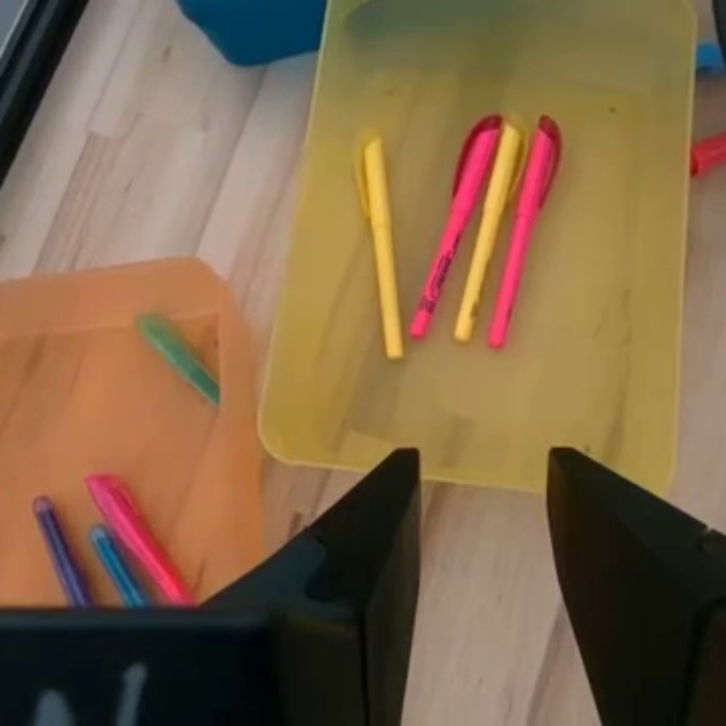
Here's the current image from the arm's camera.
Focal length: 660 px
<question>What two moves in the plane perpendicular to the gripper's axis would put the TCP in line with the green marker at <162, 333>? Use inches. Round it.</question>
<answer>Left 6 inches, down 2 inches</answer>
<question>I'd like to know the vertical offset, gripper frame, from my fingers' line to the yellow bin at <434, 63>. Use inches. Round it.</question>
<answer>Up 4 inches</answer>
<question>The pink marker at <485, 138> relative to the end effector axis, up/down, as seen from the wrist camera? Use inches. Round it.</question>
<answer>Up 2 inches</answer>
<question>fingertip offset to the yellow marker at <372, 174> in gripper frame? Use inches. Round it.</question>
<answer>Left 2 inches, up 1 inch and forward 12 inches</answer>
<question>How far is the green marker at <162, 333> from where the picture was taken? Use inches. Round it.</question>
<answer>Approximately 15 inches</answer>
